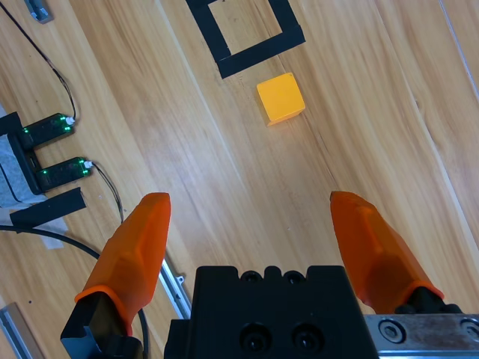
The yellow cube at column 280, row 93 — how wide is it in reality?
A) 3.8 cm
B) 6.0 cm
A)
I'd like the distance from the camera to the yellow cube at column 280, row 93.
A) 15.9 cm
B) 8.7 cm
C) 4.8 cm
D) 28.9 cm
D)
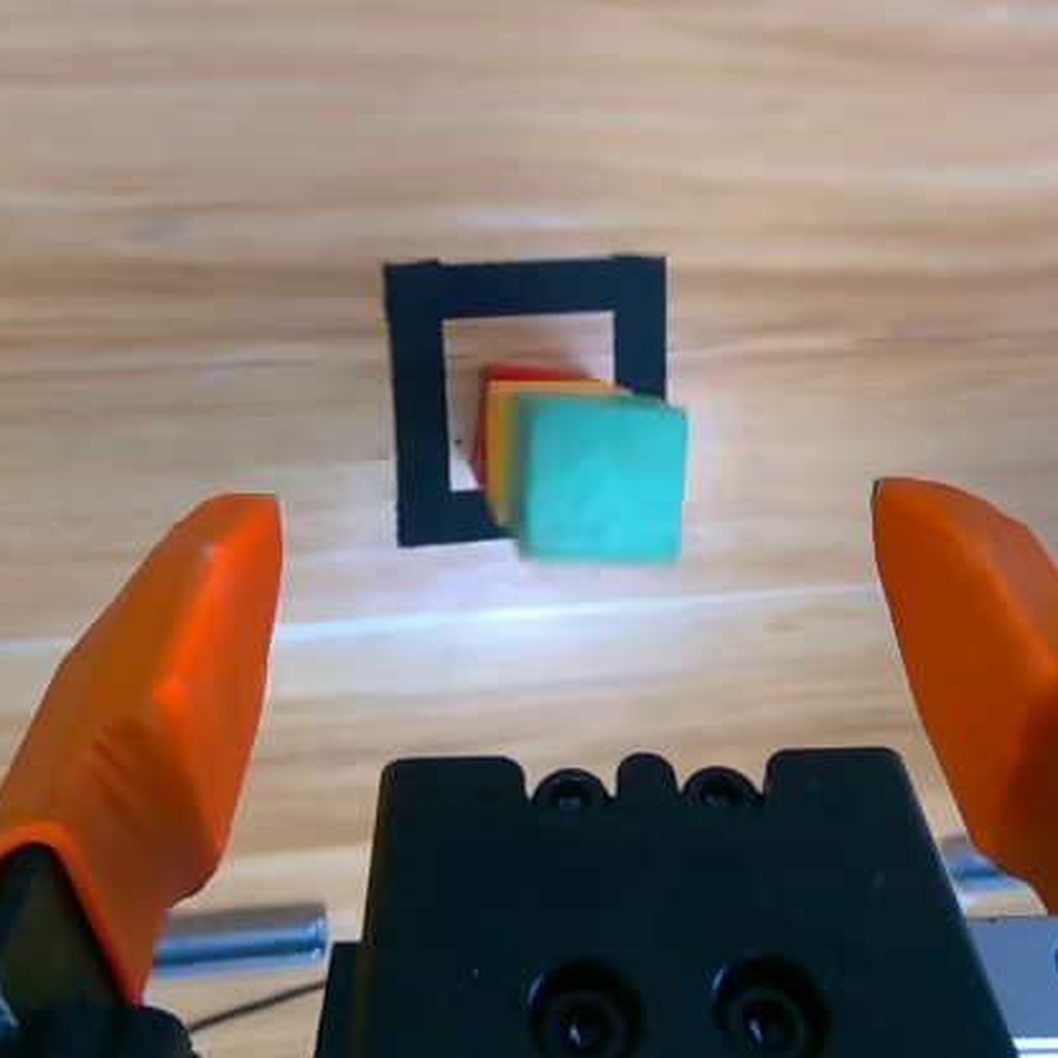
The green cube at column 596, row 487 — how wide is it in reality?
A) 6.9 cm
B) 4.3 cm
B)
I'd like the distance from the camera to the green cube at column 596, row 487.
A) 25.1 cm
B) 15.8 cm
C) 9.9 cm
A)
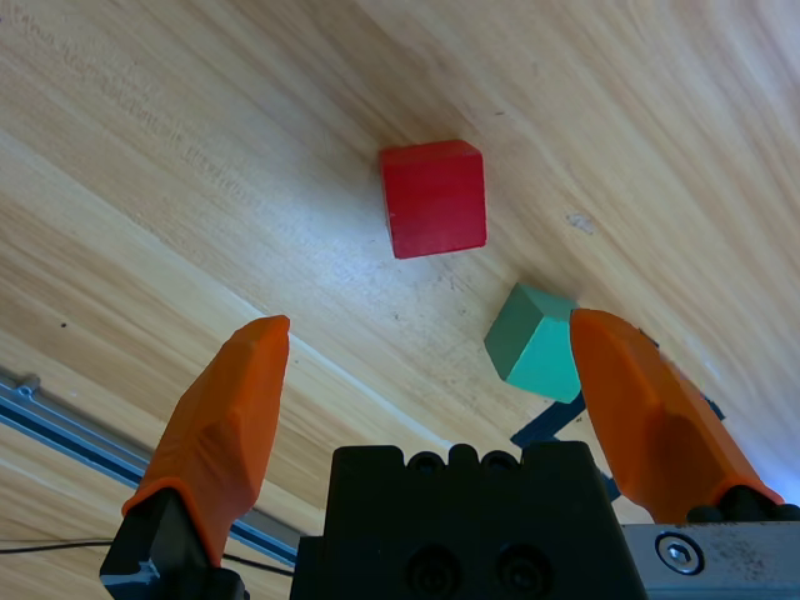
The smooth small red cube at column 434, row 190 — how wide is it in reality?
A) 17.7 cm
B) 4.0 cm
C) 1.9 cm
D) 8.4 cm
B)
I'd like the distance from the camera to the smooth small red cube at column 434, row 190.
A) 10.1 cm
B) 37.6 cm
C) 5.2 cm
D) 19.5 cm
D)
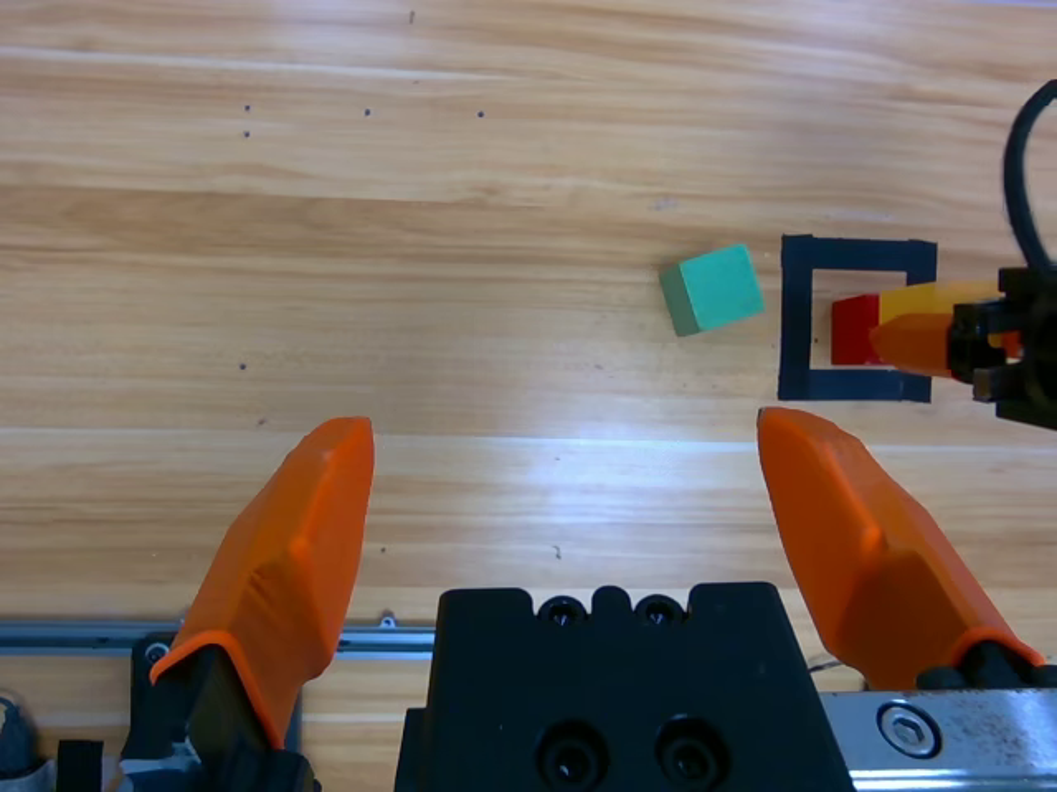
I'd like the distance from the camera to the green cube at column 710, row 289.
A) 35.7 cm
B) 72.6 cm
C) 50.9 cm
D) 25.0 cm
A)
